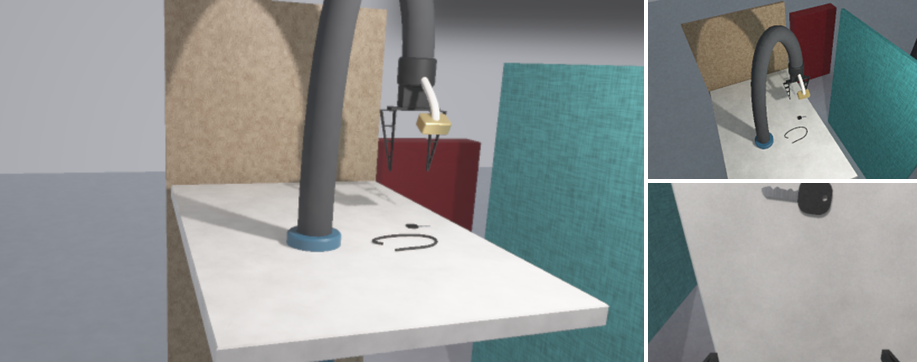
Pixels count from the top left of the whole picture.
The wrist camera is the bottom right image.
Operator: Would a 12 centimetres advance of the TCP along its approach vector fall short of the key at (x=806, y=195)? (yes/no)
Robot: no
